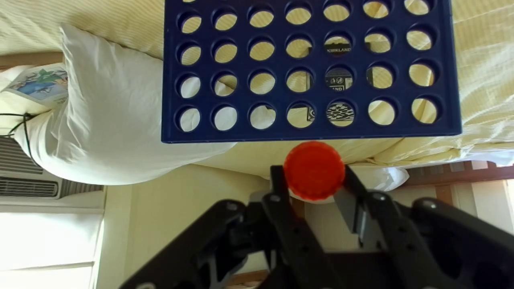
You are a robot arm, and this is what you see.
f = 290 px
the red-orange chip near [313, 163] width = 3cm
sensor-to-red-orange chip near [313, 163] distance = 15cm
